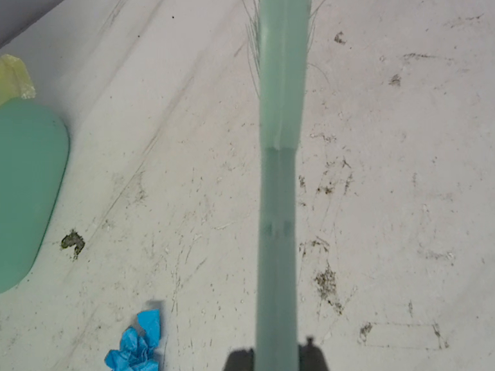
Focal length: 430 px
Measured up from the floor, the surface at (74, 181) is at 0.0 centimeters.
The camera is 29.3 centimeters above the floor.
